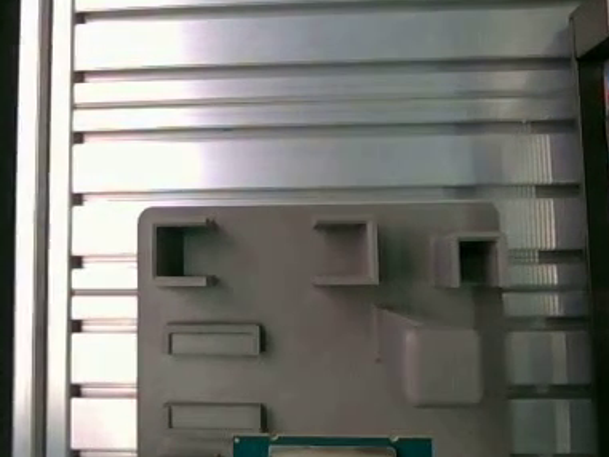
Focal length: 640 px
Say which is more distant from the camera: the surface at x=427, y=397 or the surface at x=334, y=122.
the surface at x=334, y=122
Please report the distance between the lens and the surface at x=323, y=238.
approximately 39 centimeters
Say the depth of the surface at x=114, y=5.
approximately 39 centimeters
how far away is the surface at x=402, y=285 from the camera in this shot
approximately 39 centimeters
